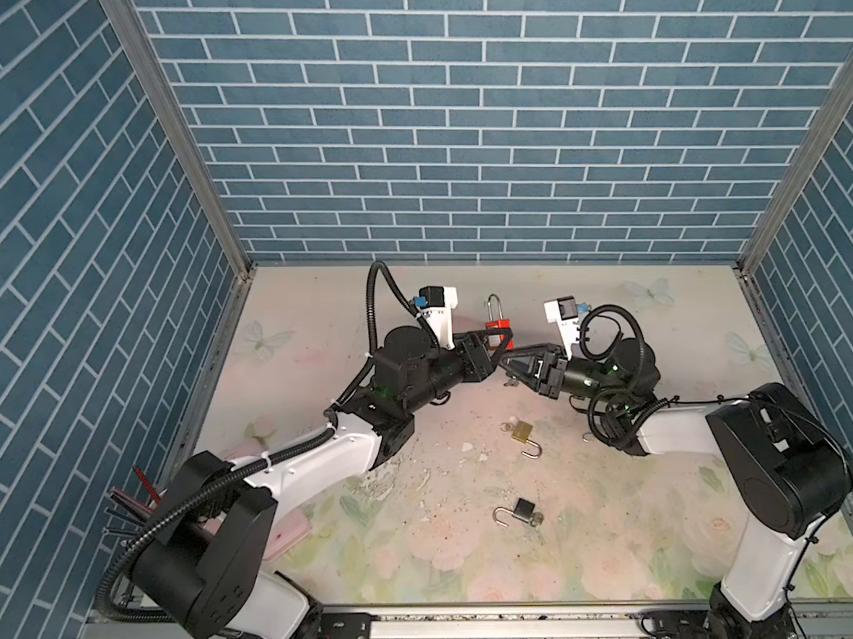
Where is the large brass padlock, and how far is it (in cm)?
(522, 429), 96.1 cm
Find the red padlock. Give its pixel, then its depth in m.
(501, 324), 0.794 m
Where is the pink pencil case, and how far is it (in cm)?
(295, 525), 82.9 cm
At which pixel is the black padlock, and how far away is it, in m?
(526, 510), 0.868 m
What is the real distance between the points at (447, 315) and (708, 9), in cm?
64.7
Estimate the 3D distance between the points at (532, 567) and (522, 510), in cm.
8.6
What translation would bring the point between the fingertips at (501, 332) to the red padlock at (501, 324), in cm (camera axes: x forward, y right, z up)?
-2.2, -0.1, 1.2
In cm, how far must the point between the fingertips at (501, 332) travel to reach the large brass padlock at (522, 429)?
23.6
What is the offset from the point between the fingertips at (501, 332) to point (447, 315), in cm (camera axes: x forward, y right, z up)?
-7.0, -7.9, 2.6
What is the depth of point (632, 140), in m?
1.03
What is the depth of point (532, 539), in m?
0.85
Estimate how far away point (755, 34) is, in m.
0.88
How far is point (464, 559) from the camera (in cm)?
82.7
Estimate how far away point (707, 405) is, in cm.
60.0
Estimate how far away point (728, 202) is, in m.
1.14
